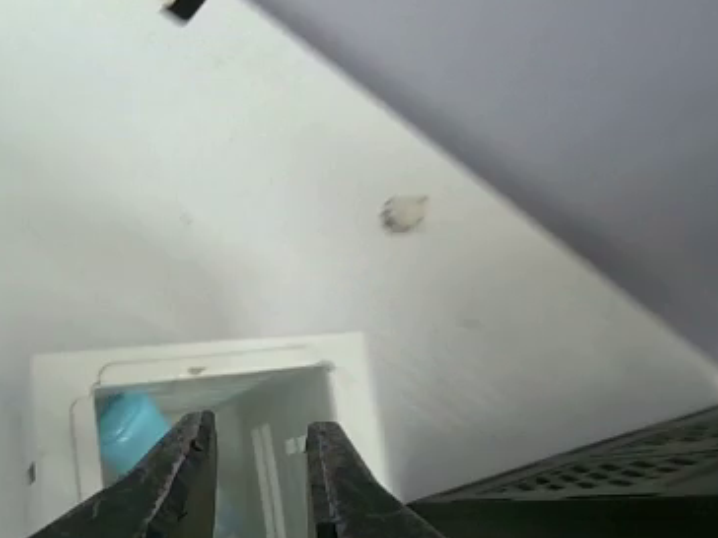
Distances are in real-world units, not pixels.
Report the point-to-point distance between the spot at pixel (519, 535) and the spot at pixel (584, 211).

0.229 meters.

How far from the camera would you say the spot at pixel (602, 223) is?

0.476 meters.

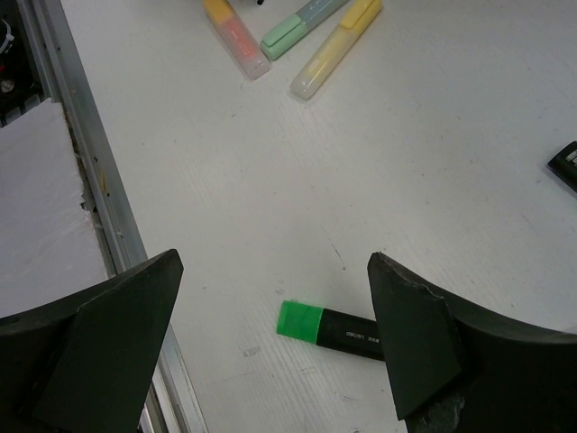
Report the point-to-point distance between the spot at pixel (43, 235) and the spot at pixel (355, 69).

0.357 meters.

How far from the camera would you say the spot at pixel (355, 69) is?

0.326 meters.

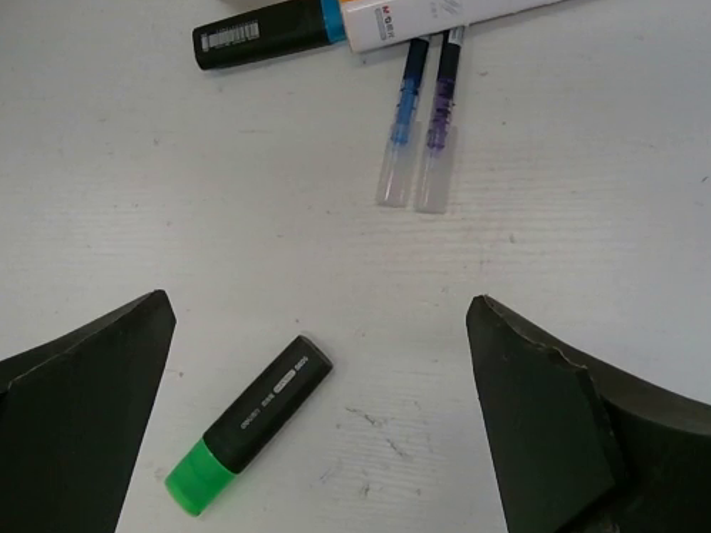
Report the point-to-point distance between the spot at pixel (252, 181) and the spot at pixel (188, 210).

0.041 meters.

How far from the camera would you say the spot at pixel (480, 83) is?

0.275 meters.

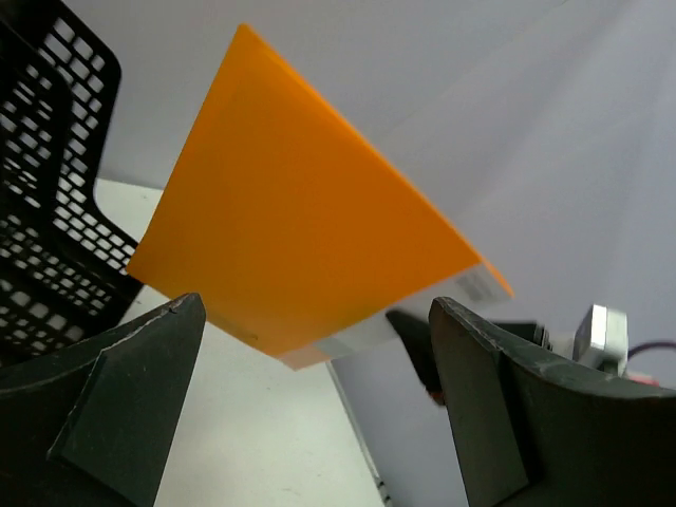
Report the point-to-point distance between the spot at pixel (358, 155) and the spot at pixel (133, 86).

0.430 meters.

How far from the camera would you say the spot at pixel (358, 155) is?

0.265 meters.

